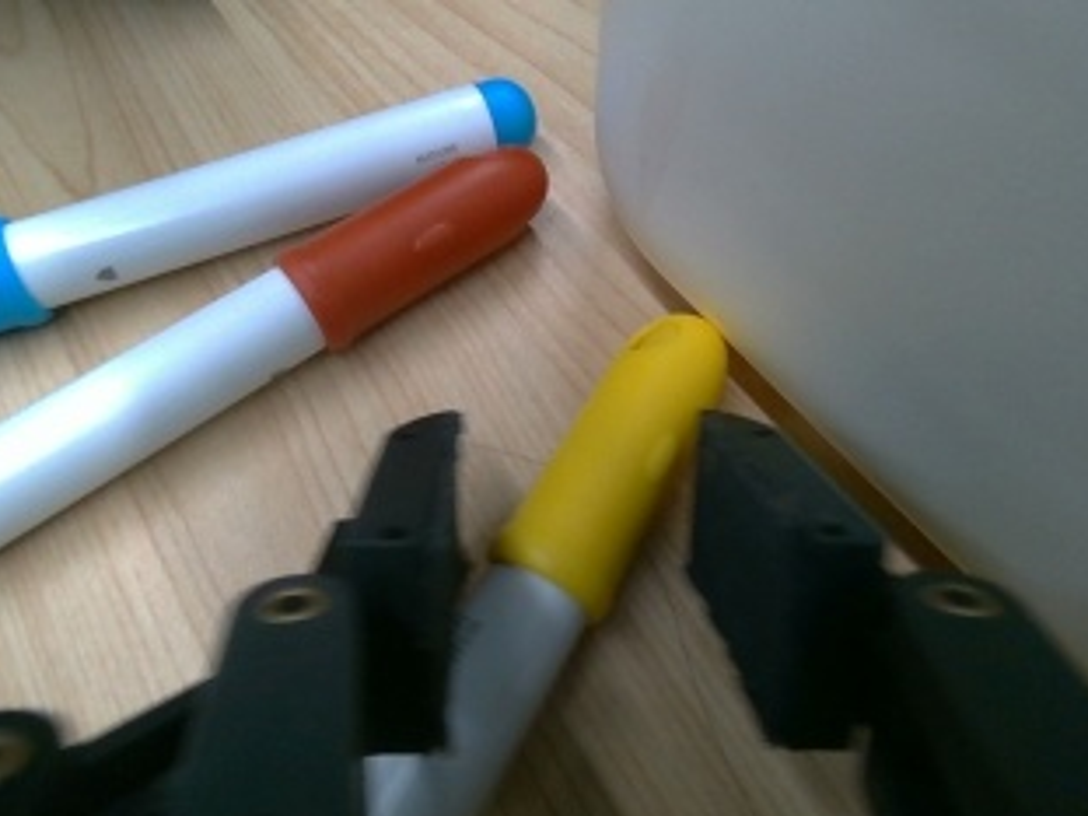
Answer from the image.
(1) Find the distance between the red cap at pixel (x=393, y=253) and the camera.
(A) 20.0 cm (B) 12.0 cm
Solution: B
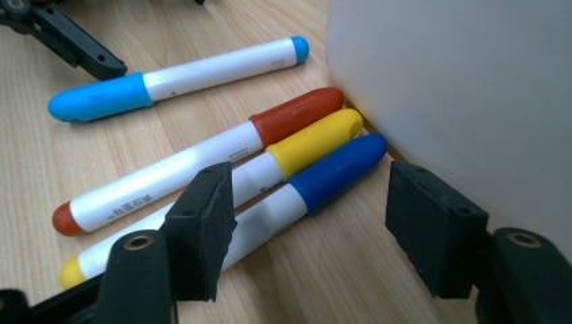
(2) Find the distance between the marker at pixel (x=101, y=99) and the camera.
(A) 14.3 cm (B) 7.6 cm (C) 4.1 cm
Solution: A
